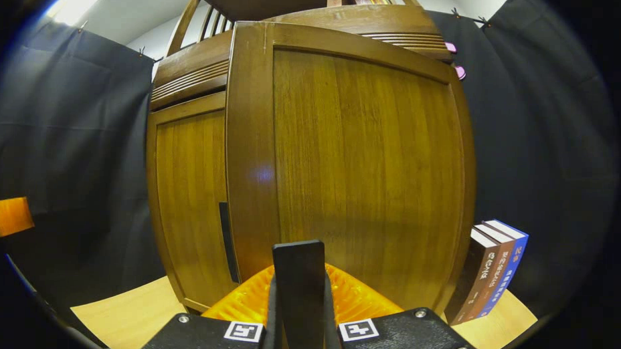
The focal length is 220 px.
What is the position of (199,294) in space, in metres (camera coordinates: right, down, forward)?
(-0.248, 0.319, 0.371)

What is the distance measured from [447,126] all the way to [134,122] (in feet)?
4.618

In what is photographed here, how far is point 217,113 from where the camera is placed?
32.4cm

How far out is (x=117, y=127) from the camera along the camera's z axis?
2.601 feet

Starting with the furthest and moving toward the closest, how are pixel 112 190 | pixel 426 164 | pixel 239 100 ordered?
pixel 112 190
pixel 426 164
pixel 239 100

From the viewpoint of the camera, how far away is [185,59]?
34.5 cm

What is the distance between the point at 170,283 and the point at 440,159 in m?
0.626

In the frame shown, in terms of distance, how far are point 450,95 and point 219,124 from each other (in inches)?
14.06

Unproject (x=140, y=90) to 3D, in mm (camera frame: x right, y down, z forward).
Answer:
(-1052, -591, 921)

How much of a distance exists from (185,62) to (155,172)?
0.278 meters

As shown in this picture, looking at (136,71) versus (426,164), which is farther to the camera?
(136,71)

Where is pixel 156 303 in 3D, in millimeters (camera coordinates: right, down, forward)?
(-514, 516, 460)

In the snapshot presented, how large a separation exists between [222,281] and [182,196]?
0.676 feet

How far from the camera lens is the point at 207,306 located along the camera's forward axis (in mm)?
372

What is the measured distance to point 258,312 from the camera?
81mm

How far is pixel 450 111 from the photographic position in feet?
0.747

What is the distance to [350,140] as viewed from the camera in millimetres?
183

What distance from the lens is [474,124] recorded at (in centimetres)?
69.8

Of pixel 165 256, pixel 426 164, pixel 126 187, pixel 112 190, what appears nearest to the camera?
pixel 426 164

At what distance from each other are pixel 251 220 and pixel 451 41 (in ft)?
4.001

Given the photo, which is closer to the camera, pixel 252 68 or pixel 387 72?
pixel 252 68

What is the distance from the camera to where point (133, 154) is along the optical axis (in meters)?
0.907

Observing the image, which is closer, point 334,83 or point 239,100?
point 239,100
